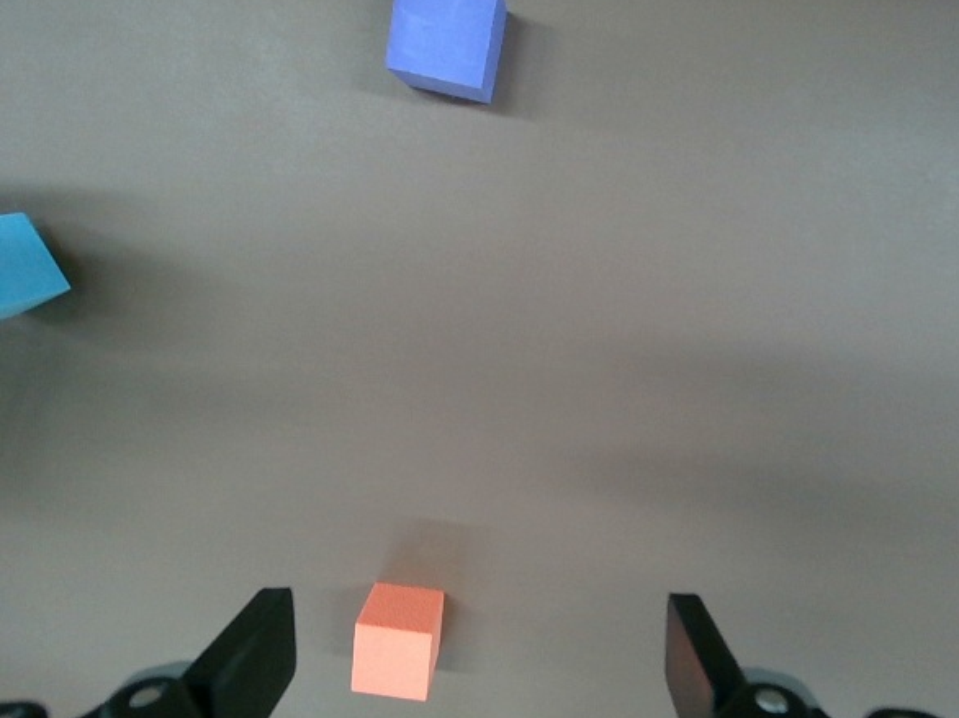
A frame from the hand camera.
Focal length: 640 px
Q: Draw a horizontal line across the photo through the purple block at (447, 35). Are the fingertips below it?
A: Yes
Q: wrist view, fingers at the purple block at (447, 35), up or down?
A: Up
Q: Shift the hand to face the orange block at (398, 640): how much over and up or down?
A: Left: 0.086m, then down: 0.183m
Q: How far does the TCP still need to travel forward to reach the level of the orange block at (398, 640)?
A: ~0.305m
